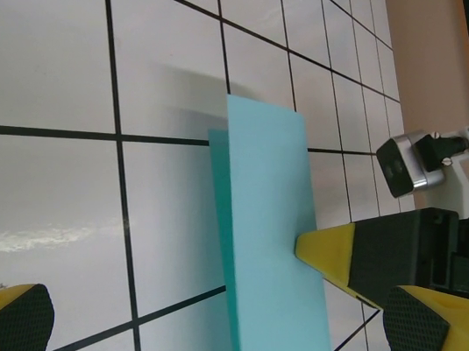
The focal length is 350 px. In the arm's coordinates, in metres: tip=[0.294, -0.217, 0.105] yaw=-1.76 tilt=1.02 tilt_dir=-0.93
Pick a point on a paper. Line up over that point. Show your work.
Paper: pixel (272, 252)
Going straight down, the gripper lands at: (59, 281)
Offset right in the picture ≈ 0.108 m
Offset up in the picture ≈ 0.014 m
Picture right, in the arm's axes = (cos(yaw), sin(yaw)) = (cos(-1.76), sin(-1.76)) = (-0.188, -0.982)
Picture up, in the arm's axes = (-sin(yaw), cos(yaw)) = (0.982, -0.188)
Move = offset right × picture right + offset up × picture up = 0.108 × (-0.188, -0.982) + 0.014 × (0.982, -0.188) = (-0.007, -0.109) m
New position = tip + move = (0.294, -0.217) + (-0.007, -0.109) = (0.287, -0.326) m
Distance to move = √((-0.007)² + (-0.109)²) = 0.109 m
Already lined up (within 0.02 m)? 0.109 ≥ 0.02, so no
